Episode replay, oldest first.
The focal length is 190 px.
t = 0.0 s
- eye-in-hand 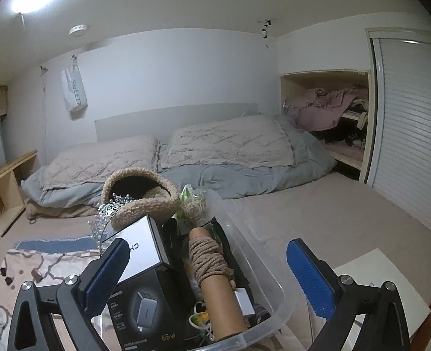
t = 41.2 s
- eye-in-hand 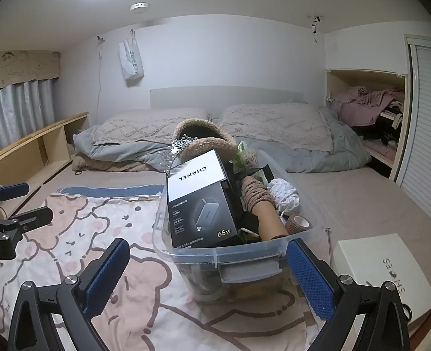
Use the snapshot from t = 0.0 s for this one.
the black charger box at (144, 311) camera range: 16.7 centimetres
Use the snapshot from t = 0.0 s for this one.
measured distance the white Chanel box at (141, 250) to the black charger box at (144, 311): 8.8 centimetres
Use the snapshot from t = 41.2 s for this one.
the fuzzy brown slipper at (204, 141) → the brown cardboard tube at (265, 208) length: 17.5 centimetres
